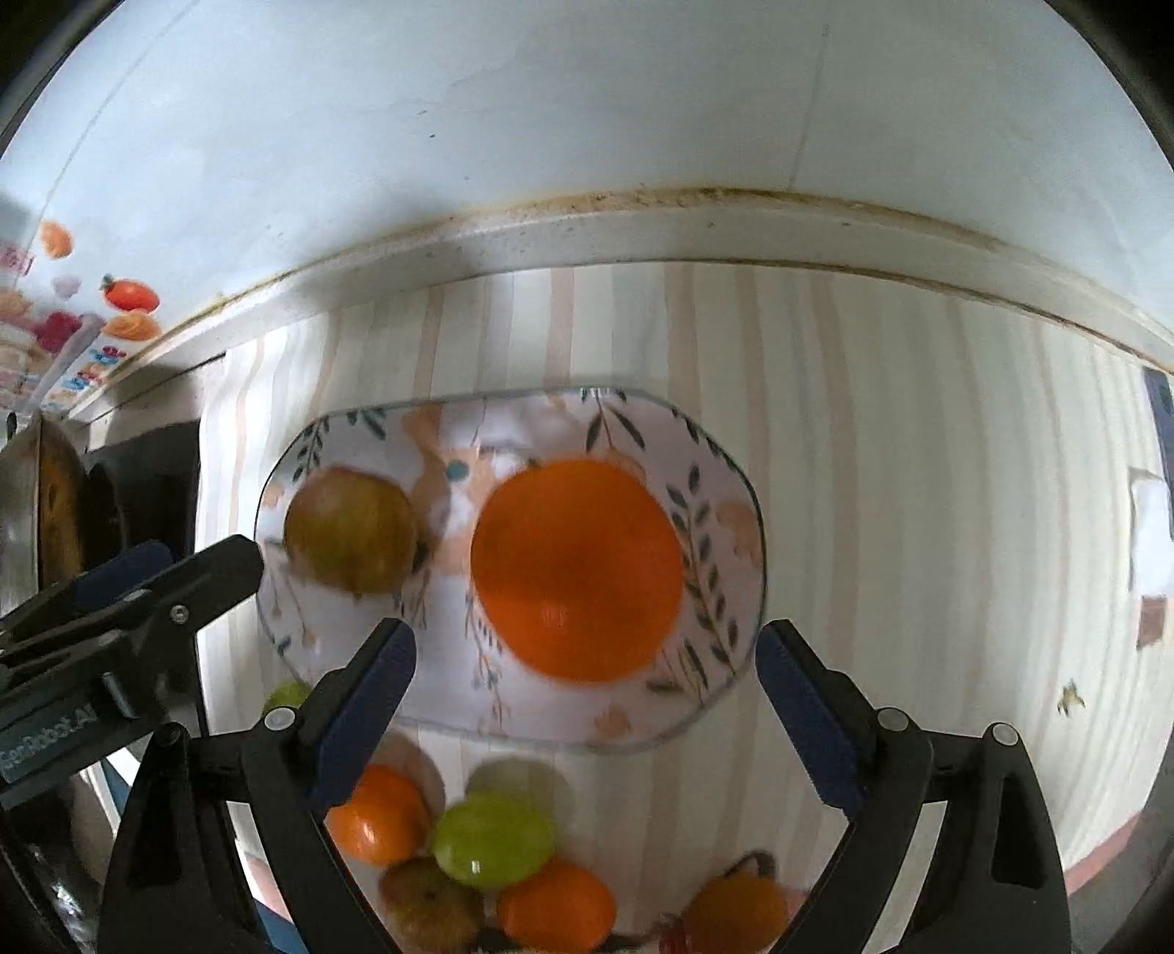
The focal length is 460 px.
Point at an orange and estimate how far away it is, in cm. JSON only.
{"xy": [577, 555], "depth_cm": 13.4}
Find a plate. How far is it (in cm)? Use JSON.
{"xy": [446, 452], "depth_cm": 22.0}
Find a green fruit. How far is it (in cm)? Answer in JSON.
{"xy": [491, 839], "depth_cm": 16.4}
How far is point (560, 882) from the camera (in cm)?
16.7
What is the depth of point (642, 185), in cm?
17.9
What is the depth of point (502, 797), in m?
0.187
